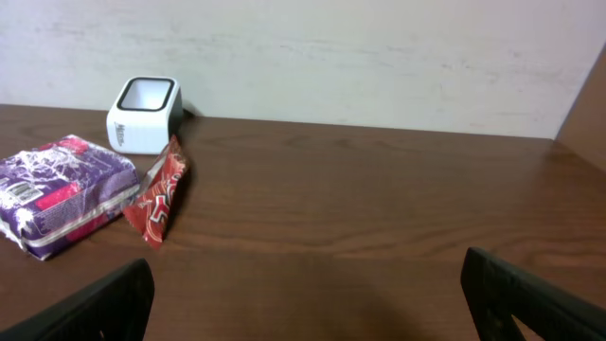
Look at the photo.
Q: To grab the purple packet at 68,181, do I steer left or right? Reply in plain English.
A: Going by the photo, left.
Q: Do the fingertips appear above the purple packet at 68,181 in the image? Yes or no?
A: No.
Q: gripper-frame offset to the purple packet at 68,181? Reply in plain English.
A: Move 23.2 cm to the left, 6.6 cm down and 19.7 cm forward.
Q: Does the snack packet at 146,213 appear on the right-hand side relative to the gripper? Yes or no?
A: no
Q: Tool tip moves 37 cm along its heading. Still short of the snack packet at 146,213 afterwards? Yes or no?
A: no
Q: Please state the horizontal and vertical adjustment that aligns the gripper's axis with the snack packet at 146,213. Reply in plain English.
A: To line the gripper up with the snack packet at 146,213 in its own frame, it should move 16.1 cm to the left and 10.2 cm down.
